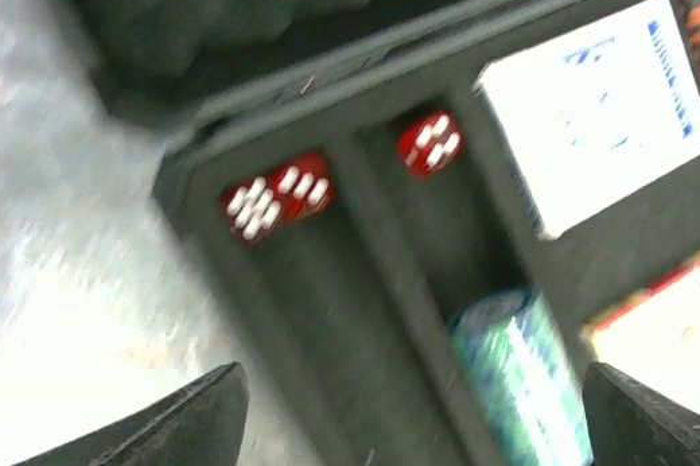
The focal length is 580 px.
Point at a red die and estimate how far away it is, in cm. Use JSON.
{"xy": [431, 139], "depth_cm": 21.5}
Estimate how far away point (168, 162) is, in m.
0.18
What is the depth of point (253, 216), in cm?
19.6
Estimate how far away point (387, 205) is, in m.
0.21
